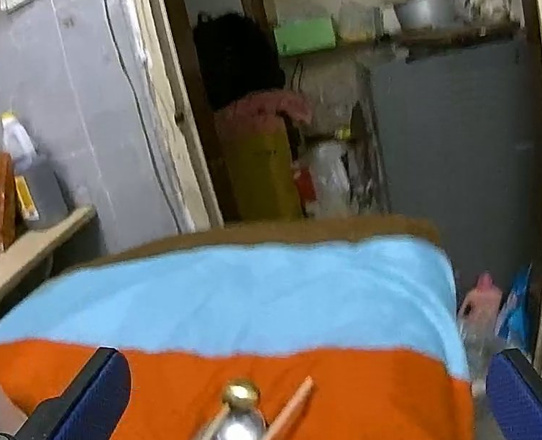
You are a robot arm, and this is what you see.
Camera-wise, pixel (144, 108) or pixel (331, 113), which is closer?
pixel (144, 108)

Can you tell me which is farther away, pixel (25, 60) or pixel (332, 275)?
pixel (25, 60)

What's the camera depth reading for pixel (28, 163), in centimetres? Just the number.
79.1

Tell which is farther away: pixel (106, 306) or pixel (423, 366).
pixel (106, 306)

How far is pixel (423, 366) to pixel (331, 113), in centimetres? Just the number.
173.2

